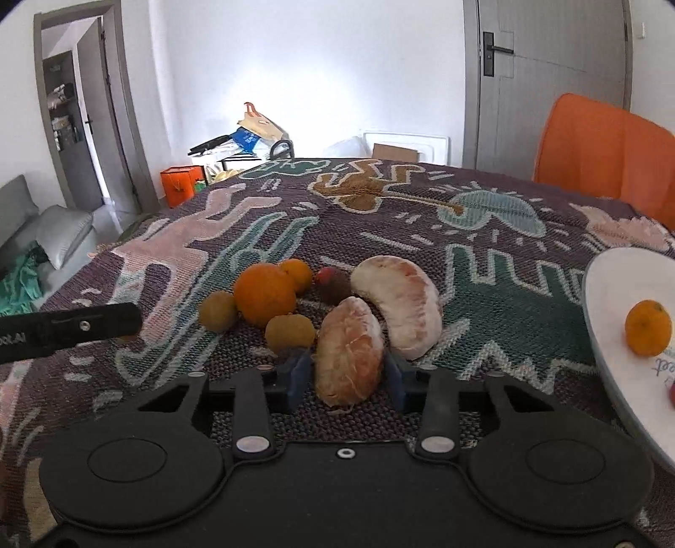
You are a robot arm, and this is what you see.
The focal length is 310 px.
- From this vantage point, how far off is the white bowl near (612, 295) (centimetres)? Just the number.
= 15.6
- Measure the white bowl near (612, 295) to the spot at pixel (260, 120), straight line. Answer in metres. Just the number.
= 1.936
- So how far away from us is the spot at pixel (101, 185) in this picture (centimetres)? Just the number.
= 274.7
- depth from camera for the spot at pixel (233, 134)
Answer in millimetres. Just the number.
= 1687
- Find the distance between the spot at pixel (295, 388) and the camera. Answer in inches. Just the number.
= 3.8
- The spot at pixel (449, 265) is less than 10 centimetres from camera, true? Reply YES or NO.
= NO
